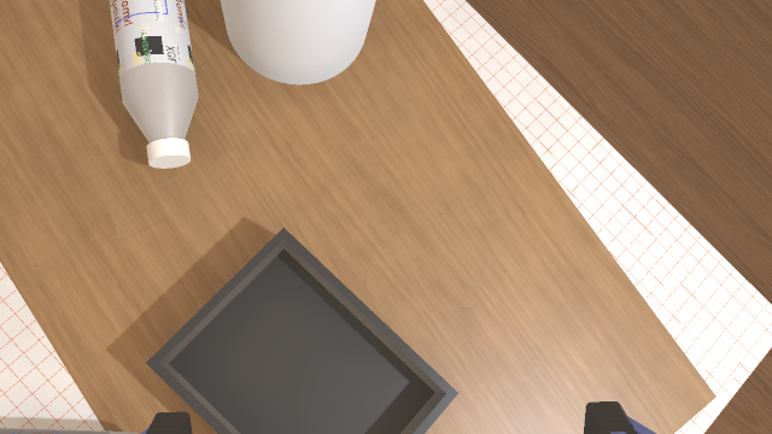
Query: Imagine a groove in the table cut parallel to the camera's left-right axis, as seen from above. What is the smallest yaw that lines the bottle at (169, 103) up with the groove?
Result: around 79 deg
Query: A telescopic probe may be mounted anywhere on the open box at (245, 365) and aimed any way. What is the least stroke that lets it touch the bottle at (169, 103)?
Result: around 3.5 inches
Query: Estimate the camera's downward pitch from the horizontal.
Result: around 74 deg
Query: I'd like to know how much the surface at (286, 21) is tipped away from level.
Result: around 90 deg
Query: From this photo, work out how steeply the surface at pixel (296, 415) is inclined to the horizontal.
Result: around 0 deg
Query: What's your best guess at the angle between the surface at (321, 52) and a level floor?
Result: around 89 deg
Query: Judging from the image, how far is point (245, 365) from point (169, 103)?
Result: around 7.9 inches
